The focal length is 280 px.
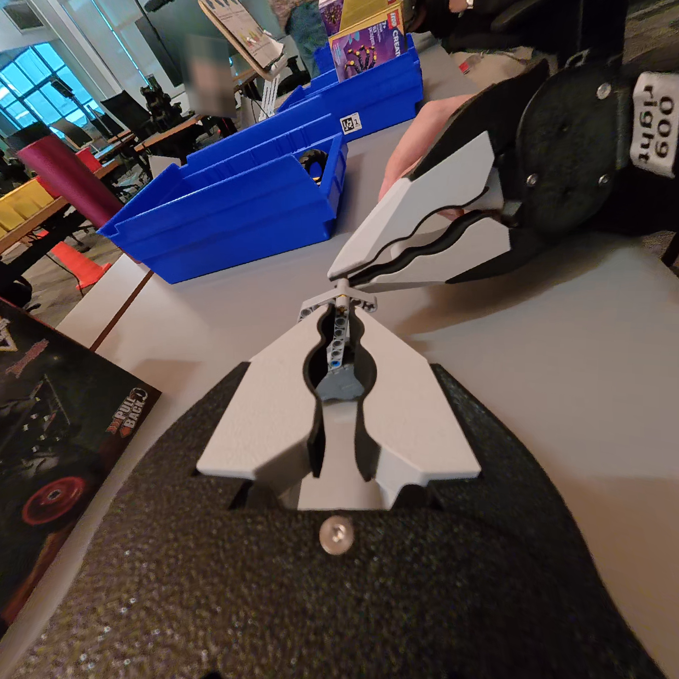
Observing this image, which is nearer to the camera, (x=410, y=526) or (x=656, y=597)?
(x=410, y=526)

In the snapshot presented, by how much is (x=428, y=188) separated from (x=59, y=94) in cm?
811.4

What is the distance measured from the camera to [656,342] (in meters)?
0.157

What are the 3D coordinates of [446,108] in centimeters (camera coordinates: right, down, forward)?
(5.9, -12.9, 15.9)

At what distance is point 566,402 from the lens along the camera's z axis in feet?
0.508

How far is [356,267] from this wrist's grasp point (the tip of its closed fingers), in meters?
0.028

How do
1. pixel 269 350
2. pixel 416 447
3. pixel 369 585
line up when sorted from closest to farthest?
pixel 369 585
pixel 416 447
pixel 269 350

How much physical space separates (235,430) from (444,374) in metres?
0.065

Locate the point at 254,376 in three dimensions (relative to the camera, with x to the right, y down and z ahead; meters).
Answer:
(-0.027, 0.012, 0.091)

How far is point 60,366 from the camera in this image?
21.1cm

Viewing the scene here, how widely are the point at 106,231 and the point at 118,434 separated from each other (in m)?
0.271

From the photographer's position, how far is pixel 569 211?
15.5 cm

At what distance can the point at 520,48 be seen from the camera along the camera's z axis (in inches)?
30.94

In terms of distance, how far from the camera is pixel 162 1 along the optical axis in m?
4.198

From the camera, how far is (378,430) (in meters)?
0.074

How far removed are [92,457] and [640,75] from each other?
0.405m

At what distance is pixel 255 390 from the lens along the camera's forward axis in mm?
85

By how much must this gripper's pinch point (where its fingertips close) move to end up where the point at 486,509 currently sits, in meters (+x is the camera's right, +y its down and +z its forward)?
(0.030, 0.049, -0.095)

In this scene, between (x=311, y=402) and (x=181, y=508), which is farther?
(x=311, y=402)

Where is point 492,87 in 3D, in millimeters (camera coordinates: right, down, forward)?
(68, -111, 126)

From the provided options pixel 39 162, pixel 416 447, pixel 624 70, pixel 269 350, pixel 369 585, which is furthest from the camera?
pixel 39 162

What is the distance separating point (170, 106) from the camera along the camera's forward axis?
262.5 cm

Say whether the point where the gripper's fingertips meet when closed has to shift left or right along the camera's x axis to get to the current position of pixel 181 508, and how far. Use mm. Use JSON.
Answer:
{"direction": "left", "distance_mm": 32}

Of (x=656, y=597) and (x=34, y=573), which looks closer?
(x=656, y=597)

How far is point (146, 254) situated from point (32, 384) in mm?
239

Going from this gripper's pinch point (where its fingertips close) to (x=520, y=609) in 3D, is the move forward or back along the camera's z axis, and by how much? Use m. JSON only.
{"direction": "back", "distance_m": 0.111}

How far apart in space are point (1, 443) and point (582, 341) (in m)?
0.371
